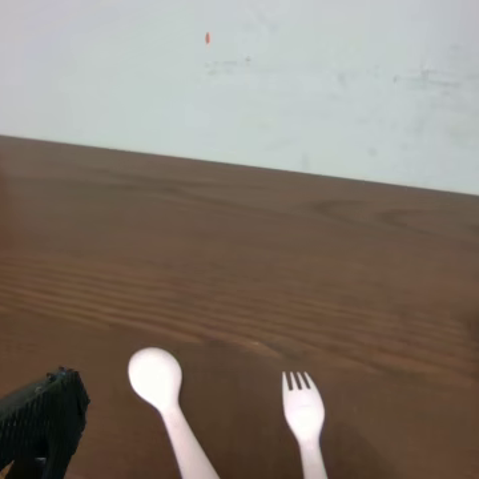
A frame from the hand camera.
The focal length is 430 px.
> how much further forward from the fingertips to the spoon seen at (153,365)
around 15.7 cm
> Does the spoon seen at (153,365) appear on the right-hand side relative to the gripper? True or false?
false
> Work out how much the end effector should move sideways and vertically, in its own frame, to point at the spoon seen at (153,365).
left: 8.9 cm / down: 13.5 cm
